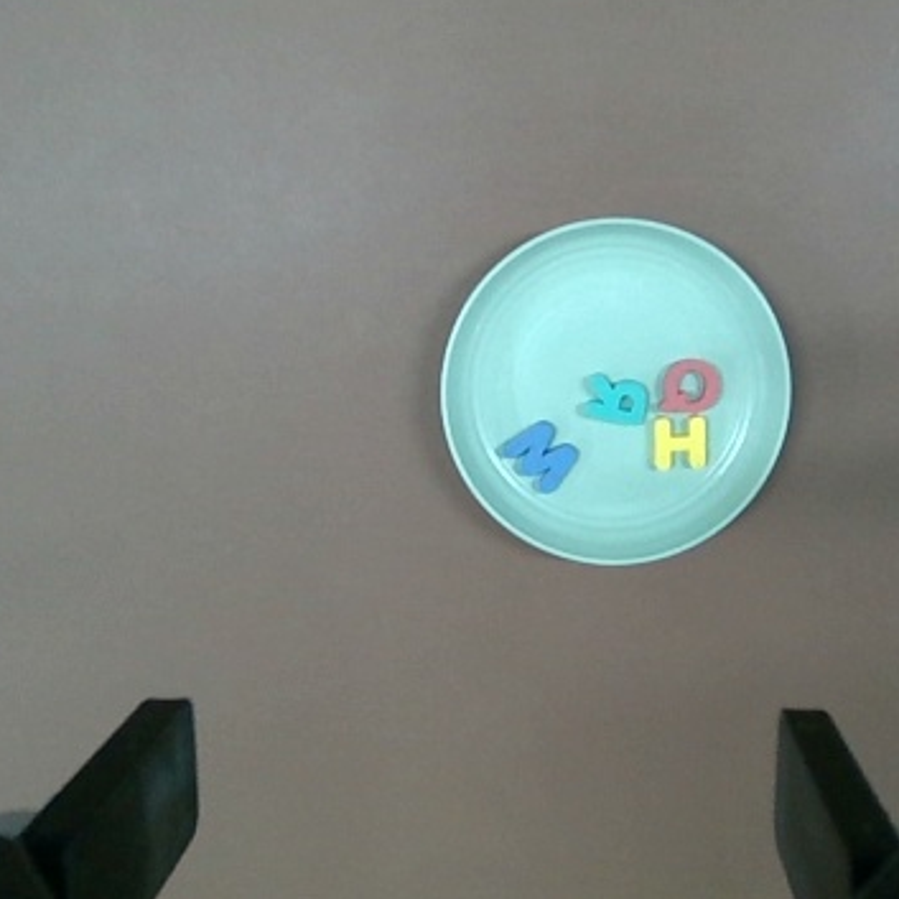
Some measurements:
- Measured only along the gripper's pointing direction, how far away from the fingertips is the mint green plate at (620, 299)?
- Close to 418 mm.
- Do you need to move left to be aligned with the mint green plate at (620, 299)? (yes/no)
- No
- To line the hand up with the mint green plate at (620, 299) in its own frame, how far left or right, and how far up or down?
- It's 50 mm right and 76 mm up in the gripper's frame.
